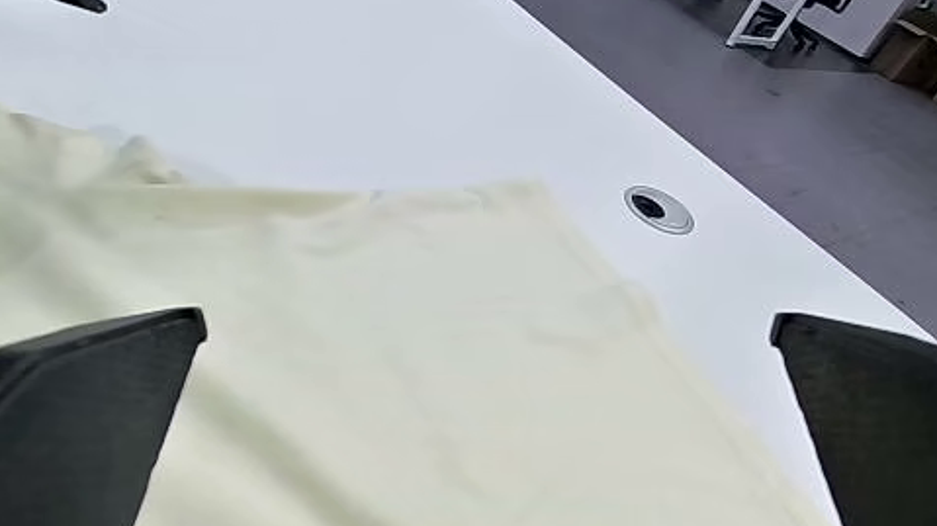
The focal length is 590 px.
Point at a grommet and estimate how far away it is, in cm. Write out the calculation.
Position in the image: (654, 206)
Edge pixels: (627, 194), (693, 227)
Span in the image = √((693 − 627)² + (227 − 194)²) = 74 px
Physical span ≈ 5.7 cm
Distance = focal length × physical span / span in the image = 590 × 5.7 / 74 = 45.4 cm
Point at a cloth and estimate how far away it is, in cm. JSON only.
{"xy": [448, 497], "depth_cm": 23.1}
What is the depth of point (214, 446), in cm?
21.4
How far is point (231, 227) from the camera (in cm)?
29.6
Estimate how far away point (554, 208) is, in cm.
41.5
